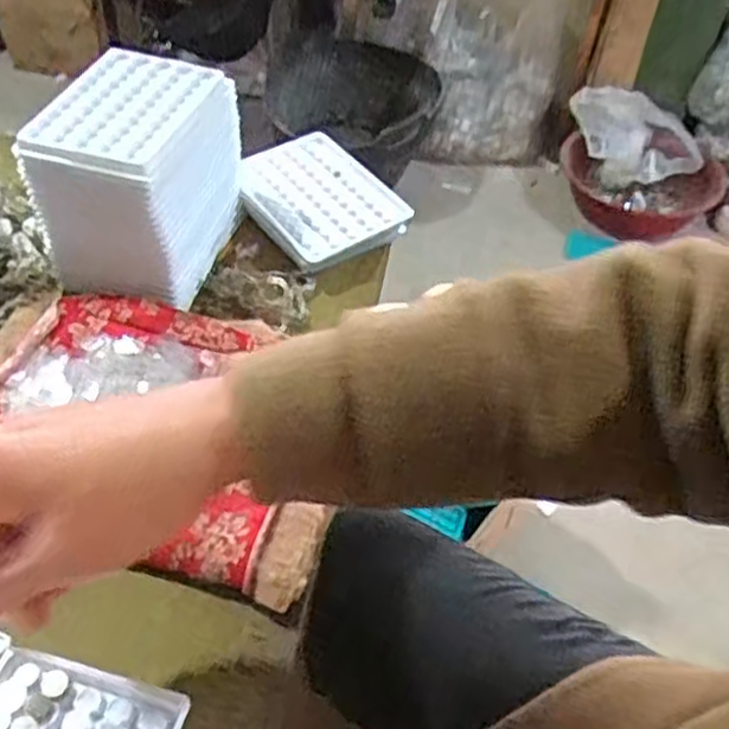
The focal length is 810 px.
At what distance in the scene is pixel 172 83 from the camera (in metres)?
0.537

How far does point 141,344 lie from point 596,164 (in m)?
1.440

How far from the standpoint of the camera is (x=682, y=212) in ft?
5.935

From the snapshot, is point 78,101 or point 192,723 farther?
point 78,101

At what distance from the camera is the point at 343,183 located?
61.8 centimetres

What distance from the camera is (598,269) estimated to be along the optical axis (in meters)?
0.311

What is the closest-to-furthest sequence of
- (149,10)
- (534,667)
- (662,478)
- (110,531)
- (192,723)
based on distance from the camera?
(110,531), (662,478), (192,723), (534,667), (149,10)

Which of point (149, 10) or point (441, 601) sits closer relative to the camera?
point (441, 601)

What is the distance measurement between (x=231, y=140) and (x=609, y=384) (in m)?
0.374

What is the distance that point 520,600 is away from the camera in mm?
498

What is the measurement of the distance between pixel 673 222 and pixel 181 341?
5.110ft

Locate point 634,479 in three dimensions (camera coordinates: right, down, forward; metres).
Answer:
(0.106, 0.045, 0.318)

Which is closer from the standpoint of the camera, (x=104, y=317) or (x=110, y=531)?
(x=110, y=531)

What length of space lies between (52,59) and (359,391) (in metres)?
2.103

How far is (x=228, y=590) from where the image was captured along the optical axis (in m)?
0.414

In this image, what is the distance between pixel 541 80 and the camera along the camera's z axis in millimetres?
1817

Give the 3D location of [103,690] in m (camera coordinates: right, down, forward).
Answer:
(-0.122, 0.152, 0.377)

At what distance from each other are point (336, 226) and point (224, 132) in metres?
0.102

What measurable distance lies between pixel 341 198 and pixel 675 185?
1.398 metres

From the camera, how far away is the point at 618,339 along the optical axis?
0.301 metres

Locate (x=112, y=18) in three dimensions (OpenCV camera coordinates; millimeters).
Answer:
(-525, -719, 1679)

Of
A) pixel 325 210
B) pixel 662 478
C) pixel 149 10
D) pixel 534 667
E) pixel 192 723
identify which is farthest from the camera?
pixel 149 10

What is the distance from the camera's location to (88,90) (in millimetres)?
523
